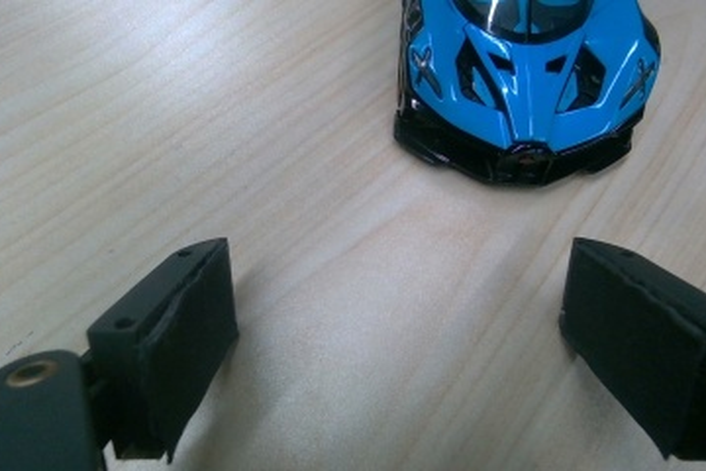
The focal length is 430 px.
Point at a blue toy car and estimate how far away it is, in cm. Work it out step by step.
Pixel: (526, 73)
Opposite edges: (399, 92), (650, 92)
Size in pixels = 650 - 399 = 251 px
True size: about 6.4 cm
Distance = focal length * true size / size in pixels = 430 * 6.4 / 251 = 11.0 cm
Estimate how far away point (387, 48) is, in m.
0.14
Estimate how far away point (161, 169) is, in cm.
12.3
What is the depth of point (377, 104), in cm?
13.4
